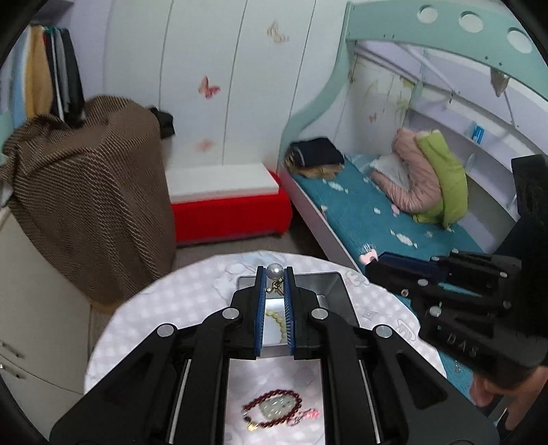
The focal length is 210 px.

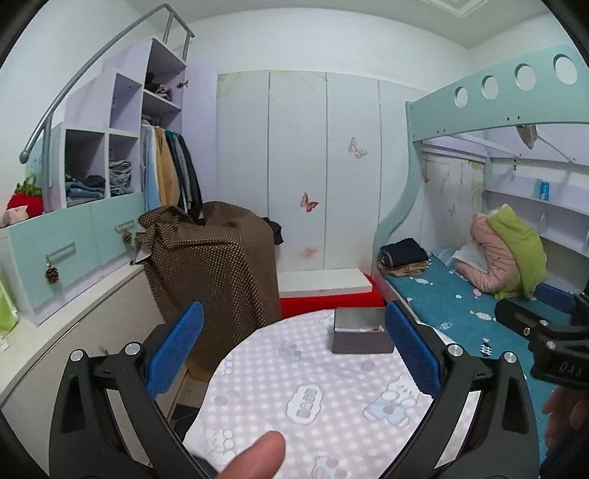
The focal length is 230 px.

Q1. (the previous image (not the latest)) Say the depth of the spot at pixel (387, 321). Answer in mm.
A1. 294 mm

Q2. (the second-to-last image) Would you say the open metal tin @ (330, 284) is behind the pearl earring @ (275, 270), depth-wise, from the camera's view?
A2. yes

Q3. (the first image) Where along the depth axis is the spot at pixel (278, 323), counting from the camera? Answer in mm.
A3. 277 mm

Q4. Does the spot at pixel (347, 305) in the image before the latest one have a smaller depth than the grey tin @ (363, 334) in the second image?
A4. yes

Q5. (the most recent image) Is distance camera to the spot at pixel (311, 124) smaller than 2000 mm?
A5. yes

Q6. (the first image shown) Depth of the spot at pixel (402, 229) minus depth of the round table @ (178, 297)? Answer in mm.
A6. 716 mm

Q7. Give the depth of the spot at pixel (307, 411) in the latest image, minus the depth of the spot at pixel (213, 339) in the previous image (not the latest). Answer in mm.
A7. 246 mm

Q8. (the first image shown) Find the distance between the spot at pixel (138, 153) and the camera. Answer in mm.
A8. 543 mm

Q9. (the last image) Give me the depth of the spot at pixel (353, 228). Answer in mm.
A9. 1599 mm

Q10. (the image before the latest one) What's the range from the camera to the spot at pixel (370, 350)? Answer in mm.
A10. 65 mm

